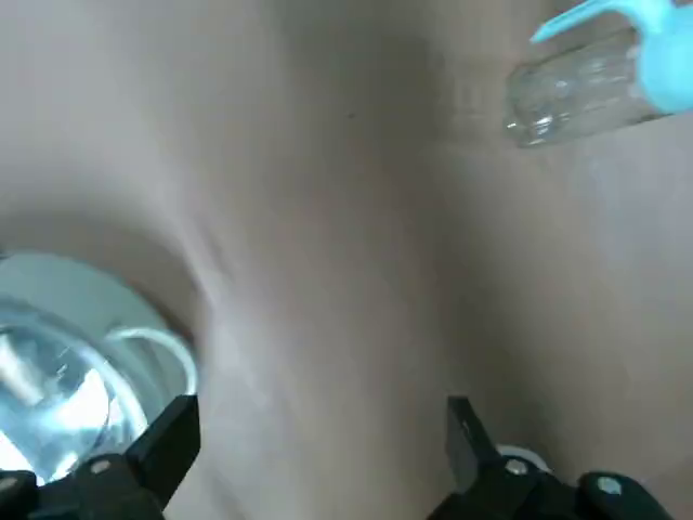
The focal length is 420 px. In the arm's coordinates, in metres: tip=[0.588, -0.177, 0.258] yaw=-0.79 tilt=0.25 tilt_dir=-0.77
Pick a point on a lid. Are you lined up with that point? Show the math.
Lid: pixel (663, 24)
Where the gripper would land: (279, 287)
Offset right in the picture ≈ 0.228 m
Offset up in the picture ≈ 0.187 m
Picture right, in the arm's axes = (cos(yaw), sin(yaw)) = (cos(-0.79), sin(-0.79)) = (0.704, -0.710)
Picture up, in the arm's axes = (-sin(yaw), cos(yaw)) = (0.710, 0.704)
Move = offset right × picture right + offset up × picture up = 0.228 × (0.704, -0.710) + 0.187 × (0.710, 0.704) = (0.293, -0.030) m
Goal = tip + move = (0.588, -0.177) + (0.293, -0.030) = (0.881, -0.207) m
Distance to move = √(0.293² + (-0.030)²) = 0.295 m
Lined up (within 0.02 m)? 0.295 ≥ 0.02, so no
